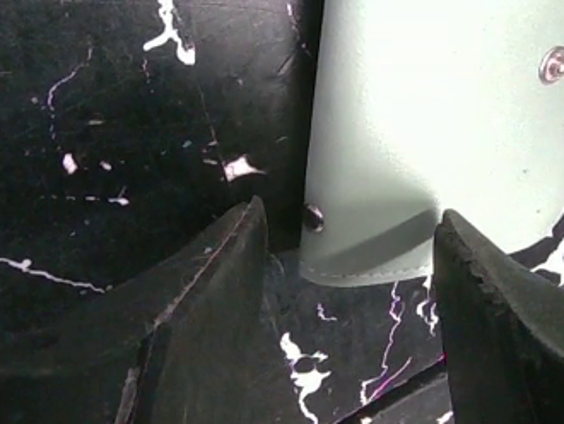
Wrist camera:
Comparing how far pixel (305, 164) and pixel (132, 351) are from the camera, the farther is pixel (305, 164).
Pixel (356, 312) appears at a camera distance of 184 millimeters.
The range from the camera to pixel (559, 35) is 138 millimeters.
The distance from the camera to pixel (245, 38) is 129 millimeters.
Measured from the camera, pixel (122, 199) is 137 millimeters away.
